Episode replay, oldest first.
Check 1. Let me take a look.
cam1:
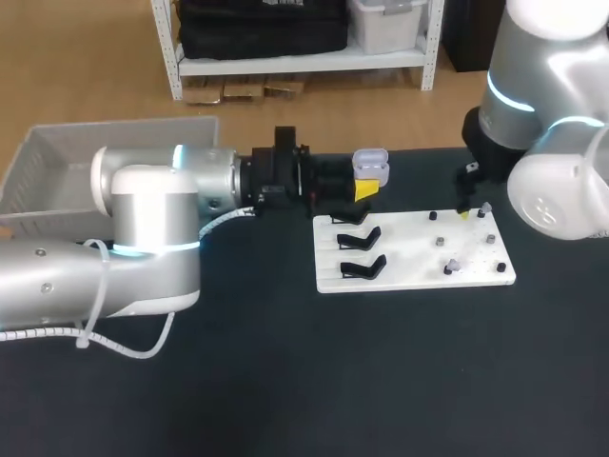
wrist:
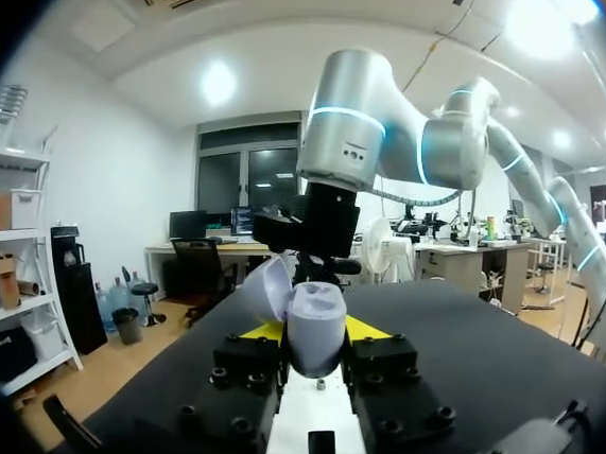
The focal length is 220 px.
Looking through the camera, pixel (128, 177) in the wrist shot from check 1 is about 1.94 m away.
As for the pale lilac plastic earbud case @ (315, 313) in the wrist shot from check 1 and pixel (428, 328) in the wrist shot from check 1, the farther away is pixel (428, 328) in the wrist shot from check 1.
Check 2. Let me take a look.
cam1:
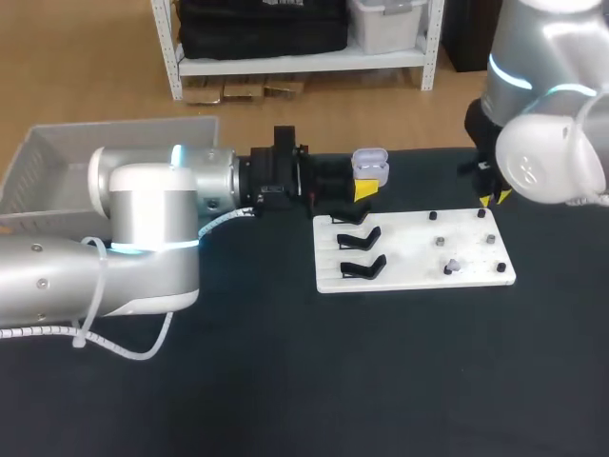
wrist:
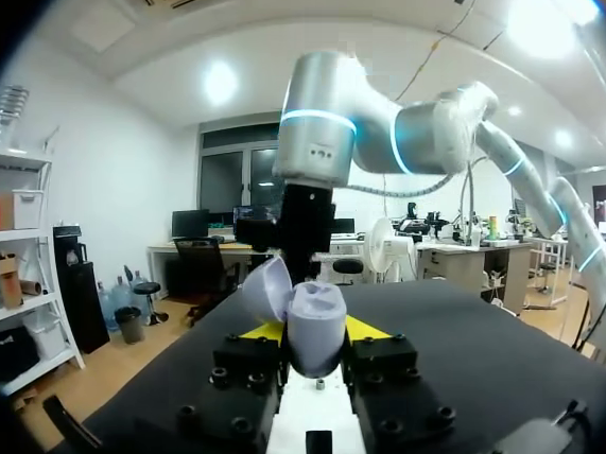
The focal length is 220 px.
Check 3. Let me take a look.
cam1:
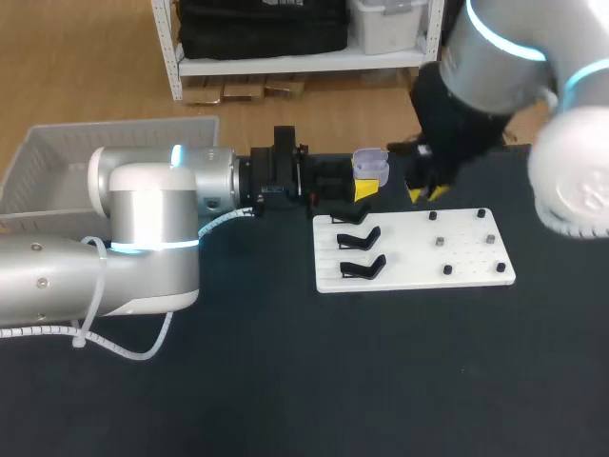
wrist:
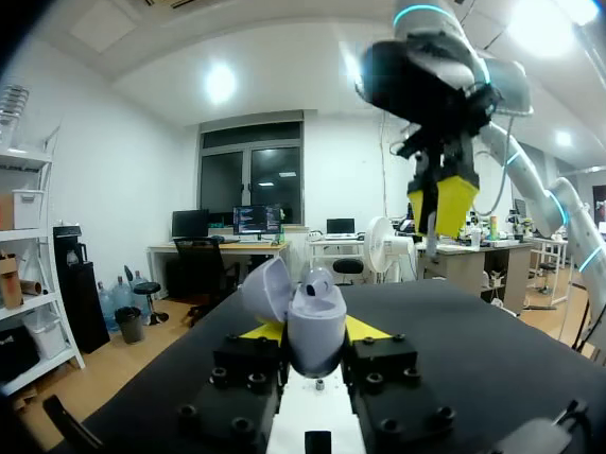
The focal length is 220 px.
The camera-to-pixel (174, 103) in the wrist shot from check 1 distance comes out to 2.15 m.
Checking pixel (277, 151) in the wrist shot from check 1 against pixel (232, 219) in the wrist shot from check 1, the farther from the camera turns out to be pixel (277, 151) in the wrist shot from check 1.
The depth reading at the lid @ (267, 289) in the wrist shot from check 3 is 0.10 m.
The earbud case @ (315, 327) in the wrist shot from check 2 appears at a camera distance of 0.09 m.
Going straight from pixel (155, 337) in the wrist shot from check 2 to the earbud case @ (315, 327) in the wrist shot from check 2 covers 2.11 m.
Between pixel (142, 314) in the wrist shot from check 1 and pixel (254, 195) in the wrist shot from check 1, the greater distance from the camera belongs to pixel (254, 195) in the wrist shot from check 1.
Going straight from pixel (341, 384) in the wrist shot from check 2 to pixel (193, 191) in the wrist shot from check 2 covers 3.47 m.
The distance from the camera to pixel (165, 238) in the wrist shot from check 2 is 2.58 m.
